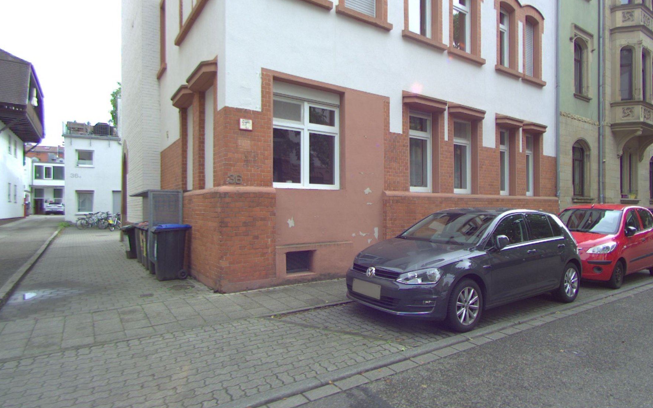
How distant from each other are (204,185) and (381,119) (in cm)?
408

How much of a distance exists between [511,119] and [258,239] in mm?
8495

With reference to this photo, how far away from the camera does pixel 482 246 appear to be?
188 inches

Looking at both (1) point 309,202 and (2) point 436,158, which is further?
(2) point 436,158

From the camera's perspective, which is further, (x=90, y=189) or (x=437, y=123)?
(x=90, y=189)

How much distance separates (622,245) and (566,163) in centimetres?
700

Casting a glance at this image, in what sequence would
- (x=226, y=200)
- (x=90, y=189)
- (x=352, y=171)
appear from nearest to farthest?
(x=226, y=200)
(x=352, y=171)
(x=90, y=189)

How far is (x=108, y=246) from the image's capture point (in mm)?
11971

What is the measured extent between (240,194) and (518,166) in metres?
9.08

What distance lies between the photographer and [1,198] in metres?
24.9

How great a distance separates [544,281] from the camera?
5319mm

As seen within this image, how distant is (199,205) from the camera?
6.75m

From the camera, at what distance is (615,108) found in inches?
574

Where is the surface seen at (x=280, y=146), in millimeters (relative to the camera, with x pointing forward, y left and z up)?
(12315, 1542, 1844)

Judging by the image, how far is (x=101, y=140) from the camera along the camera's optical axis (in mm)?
28400

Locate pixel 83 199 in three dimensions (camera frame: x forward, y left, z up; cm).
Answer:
(2838, 1891, 37)

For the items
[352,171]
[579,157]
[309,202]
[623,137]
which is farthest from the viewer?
[623,137]

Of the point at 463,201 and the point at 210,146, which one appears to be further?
the point at 463,201

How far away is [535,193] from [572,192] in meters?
3.38

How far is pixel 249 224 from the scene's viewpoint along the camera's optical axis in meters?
6.24

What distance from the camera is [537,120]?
12.0 metres

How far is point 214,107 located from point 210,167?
1.02m

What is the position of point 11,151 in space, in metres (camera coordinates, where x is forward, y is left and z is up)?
(27.89, 24.16, 3.90)
